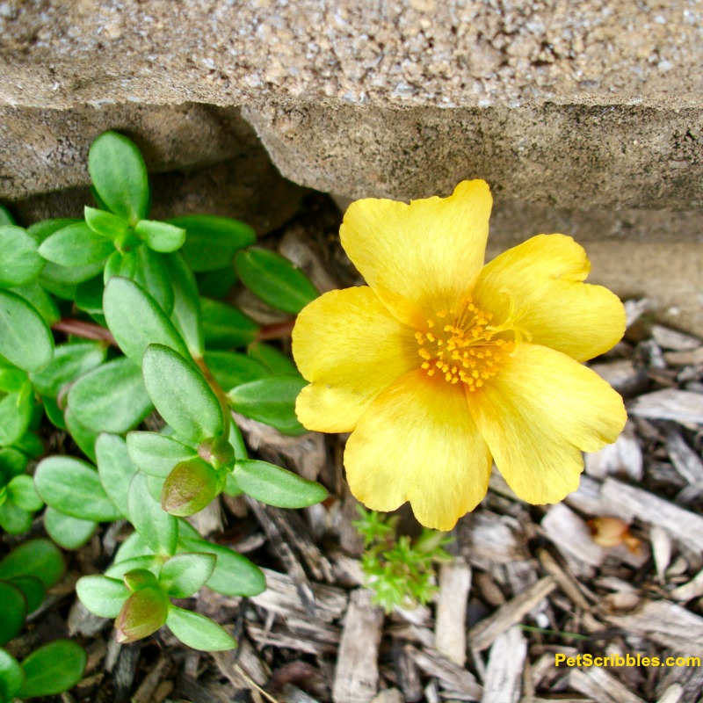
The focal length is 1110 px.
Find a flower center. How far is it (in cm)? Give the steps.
Location: (463, 345)
Opposite edges: (417, 343), (513, 347)
Size in the image = sqrt((513 - 417)**2 + (347 - 343)**2) = 96 px
True size ~ 1.4 cm
Depth = focal length * true size / size in the image = 1110 * 1.4 / 96 = 16.2 cm
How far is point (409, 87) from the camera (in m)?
0.151
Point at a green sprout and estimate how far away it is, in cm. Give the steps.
Location: (399, 561)
Opposite edges: (360, 505), (427, 602)
Size in the image = sqrt((427 - 360)**2 + (602 - 505)**2) = 118 px
True size ~ 2.1 cm
Depth = focal length * true size / size in the image = 1110 * 2.1 / 118 = 19.8 cm
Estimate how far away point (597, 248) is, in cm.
21.3
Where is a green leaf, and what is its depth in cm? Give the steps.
Location: (185, 303)
Opposite edges: (175, 254), (197, 356)
Size in the image = sqrt((197 - 175)**2 + (356 - 254)**2) = 104 px
True size ~ 1.7 cm
Depth = focal length * true size / size in the image = 1110 * 1.7 / 104 = 18.1 cm
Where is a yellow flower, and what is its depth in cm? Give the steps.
Location: (459, 359)
Opposite edges: (340, 233), (577, 475)
Size in the image = sqrt((577 - 340)**2 + (475 - 233)**2) = 339 px
True size ~ 4.9 cm
Depth = focal length * true size / size in the image = 1110 * 4.9 / 339 = 16.0 cm
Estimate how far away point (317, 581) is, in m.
0.205
